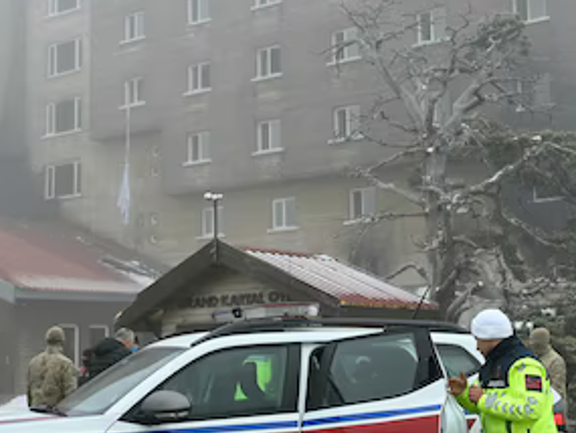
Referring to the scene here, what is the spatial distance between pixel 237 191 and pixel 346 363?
26.0 metres

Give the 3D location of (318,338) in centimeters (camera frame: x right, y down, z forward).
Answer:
(18, 74, 640)

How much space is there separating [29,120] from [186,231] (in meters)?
9.38

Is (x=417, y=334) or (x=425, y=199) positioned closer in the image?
(x=417, y=334)

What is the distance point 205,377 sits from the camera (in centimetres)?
612

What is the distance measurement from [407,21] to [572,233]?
376 inches

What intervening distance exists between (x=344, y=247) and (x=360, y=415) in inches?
915

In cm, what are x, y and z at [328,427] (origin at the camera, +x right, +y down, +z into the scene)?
(24, 122, 614)

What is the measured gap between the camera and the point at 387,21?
28.8 m

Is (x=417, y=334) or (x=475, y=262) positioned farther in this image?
(x=475, y=262)

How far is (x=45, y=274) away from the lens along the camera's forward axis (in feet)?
90.4

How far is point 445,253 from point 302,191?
1031 centimetres

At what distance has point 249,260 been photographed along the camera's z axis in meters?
14.6

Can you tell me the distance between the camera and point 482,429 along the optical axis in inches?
252

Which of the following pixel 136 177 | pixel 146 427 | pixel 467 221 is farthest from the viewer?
pixel 136 177

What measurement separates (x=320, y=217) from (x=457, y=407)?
2412 cm

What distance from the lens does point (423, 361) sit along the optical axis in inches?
257

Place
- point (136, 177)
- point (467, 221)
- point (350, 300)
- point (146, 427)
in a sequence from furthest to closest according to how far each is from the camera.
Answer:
point (136, 177), point (467, 221), point (350, 300), point (146, 427)

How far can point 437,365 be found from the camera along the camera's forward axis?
21.5 ft

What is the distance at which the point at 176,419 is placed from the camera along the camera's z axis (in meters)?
5.84

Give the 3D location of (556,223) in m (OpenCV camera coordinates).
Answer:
(6.55, 0.17, 25.67)

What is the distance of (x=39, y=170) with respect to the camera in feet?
126

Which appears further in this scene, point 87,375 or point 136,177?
point 136,177
